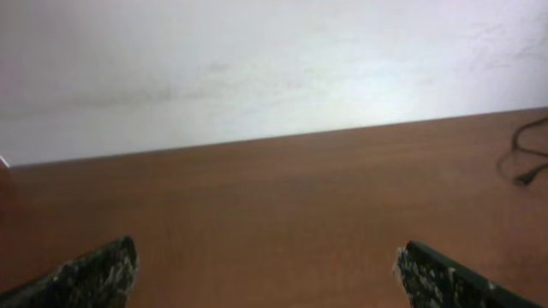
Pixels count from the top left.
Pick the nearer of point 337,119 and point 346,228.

point 346,228

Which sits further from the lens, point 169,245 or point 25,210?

point 25,210

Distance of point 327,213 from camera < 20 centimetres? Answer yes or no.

no

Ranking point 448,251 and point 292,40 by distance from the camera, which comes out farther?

point 292,40

